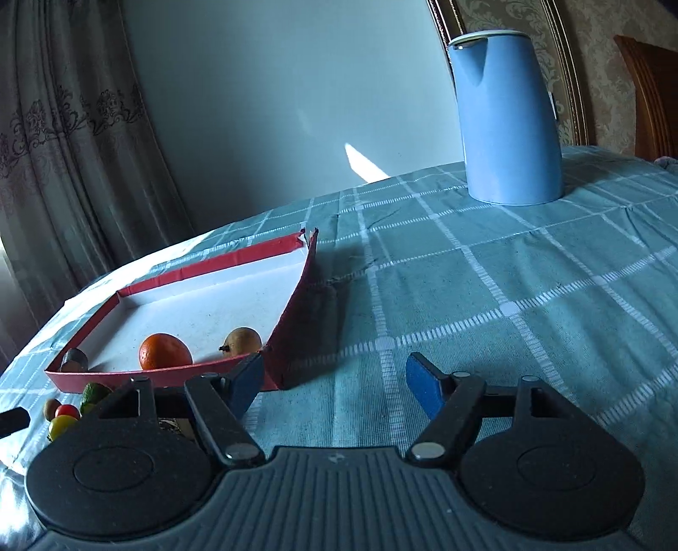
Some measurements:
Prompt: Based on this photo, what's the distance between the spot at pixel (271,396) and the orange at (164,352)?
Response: Approximately 9.3 cm.

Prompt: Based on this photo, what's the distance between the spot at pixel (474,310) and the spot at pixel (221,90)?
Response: Approximately 121.9 cm.

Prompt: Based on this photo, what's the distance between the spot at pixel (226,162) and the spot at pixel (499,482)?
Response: Approximately 130.9 cm.

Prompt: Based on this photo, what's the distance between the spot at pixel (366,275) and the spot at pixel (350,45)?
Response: Approximately 92.5 cm.

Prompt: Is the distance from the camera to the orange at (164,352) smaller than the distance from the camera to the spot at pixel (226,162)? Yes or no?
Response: Yes

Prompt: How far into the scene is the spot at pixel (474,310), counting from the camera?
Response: Maybe 20.7 cm.

